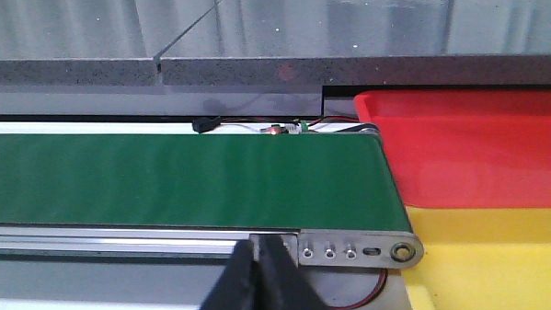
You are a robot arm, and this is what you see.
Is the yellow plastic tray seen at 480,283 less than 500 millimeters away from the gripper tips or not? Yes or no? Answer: yes
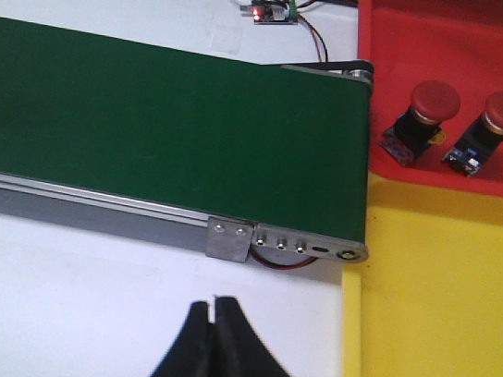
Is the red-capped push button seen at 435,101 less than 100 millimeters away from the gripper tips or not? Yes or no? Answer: no
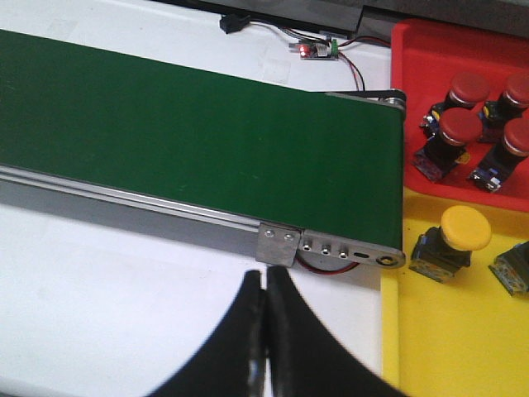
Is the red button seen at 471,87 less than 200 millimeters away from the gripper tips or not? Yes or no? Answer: no
